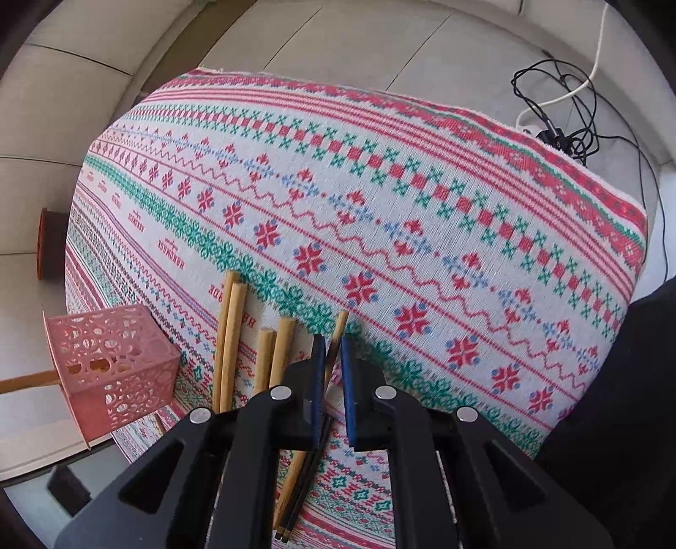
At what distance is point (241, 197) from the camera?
0.141 metres

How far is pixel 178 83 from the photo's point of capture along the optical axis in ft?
0.571

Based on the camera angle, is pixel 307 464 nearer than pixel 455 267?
No

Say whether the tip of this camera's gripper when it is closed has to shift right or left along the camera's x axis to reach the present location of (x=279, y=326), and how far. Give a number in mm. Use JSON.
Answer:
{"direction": "left", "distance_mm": 29}

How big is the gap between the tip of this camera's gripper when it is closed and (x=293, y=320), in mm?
27

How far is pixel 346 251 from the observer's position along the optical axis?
0.121 meters

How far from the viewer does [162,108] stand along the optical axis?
6.79 inches

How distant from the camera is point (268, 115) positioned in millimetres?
130

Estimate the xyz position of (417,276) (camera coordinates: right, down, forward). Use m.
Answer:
(0.037, -0.001, 0.111)

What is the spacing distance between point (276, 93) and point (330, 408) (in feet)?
0.623

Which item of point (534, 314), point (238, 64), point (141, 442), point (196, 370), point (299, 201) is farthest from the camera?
point (238, 64)

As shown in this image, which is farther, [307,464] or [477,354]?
[307,464]

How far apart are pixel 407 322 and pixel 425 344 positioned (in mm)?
14

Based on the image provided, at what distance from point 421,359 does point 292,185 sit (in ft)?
0.352

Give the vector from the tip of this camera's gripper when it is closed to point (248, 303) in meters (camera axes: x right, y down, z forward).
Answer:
(-0.050, -0.023, 0.015)

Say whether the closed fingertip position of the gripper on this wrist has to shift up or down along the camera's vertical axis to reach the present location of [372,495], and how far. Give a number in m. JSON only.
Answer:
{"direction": "down", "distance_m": 0.106}

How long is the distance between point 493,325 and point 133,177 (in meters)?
0.312

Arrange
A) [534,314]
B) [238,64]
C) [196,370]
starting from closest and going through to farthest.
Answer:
[534,314] < [196,370] < [238,64]

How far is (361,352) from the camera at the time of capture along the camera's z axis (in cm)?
12.3

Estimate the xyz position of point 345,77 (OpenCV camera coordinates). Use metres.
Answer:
(0.021, -0.366, 0.370)

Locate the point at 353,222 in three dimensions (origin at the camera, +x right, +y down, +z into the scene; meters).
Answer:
(0.009, -0.026, 0.119)

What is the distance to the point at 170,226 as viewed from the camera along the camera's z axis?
166 mm

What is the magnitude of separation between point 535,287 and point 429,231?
57 mm

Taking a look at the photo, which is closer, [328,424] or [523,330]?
[523,330]

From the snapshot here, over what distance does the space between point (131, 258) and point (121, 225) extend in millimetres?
45

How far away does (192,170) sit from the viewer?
0.508ft

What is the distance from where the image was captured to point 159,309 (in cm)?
17.8
